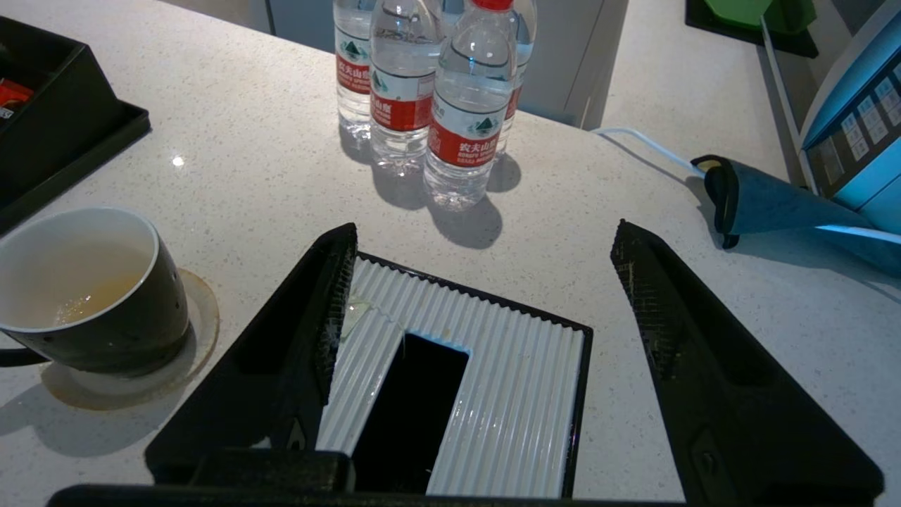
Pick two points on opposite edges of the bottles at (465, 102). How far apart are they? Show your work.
Actual span ≈ 5.9 cm
Edges: (433, 98), (507, 109)
Span in pixels = √((507 - 433)² + (109 - 98)²) = 75 px
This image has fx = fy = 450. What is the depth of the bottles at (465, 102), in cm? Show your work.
Distance from the camera = focal length × actual span / span in pixels = 450 × 5.9 / 75 = 35.4 cm
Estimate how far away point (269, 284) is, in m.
0.374
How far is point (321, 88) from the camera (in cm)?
53.4
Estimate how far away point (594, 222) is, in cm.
45.0
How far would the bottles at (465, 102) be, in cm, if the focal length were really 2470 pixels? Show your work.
Distance from the camera = focal length × actual span / span in pixels = 2470 × 5.9 / 75 = 194.3 cm
